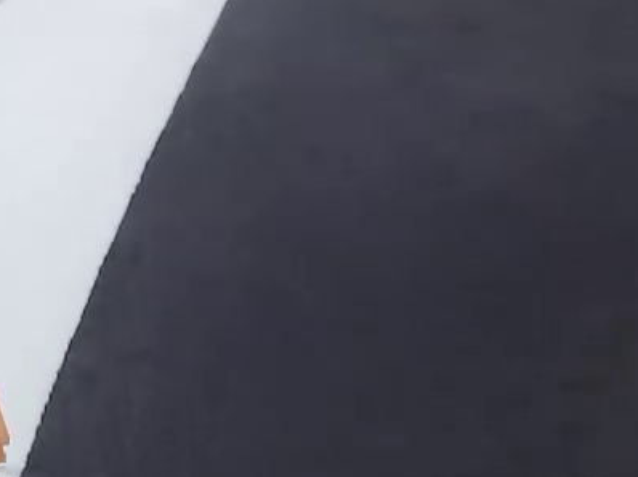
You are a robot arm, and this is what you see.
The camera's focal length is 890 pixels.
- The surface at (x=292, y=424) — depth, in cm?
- The surface at (x=292, y=424) sits about 43 centimeters away.
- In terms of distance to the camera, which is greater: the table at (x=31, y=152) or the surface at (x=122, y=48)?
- The surface at (x=122, y=48) is the farther one.
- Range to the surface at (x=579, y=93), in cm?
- Roughly 67 centimeters.
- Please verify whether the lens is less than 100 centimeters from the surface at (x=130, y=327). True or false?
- True.
